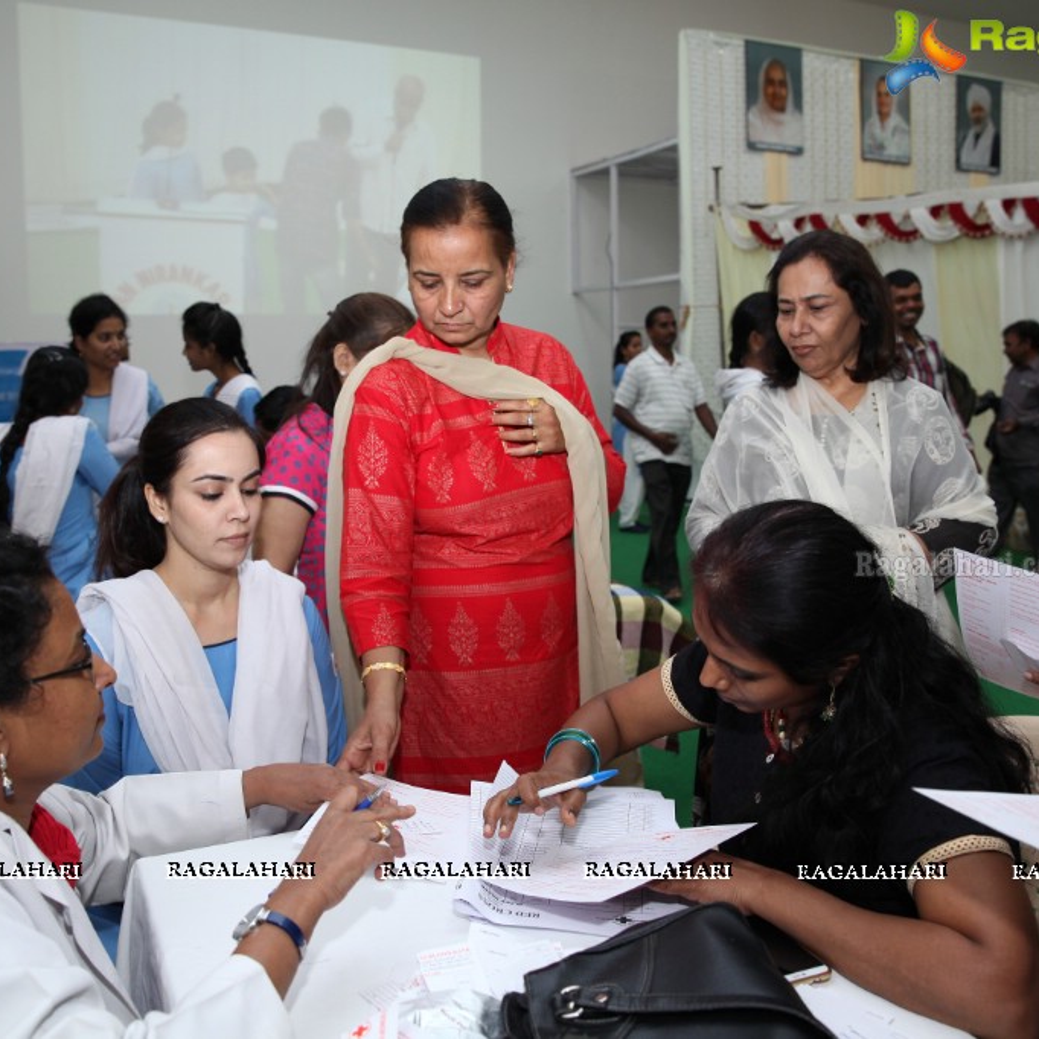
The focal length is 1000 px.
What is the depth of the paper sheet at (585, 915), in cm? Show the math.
Endpoints: (456, 889), (688, 907)
Real span ~ 27.4 cm
Span in pixels = sqrt((688 - 456)**2 + (907 - 889)**2) = 233 px
Distance from the camera = focal length * real span / span in pixels = 1000 * 27.4 / 233 = 117.6 cm
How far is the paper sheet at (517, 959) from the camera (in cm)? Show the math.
Endpoints: (468, 932), (582, 947)
Real span ~ 12.7 cm
Span in pixels = sqrt((582 - 468)**2 + (947 - 932)**2) = 115 px
Distance from the camera = focal length * real span / span in pixels = 1000 * 12.7 / 115 = 110.4 cm
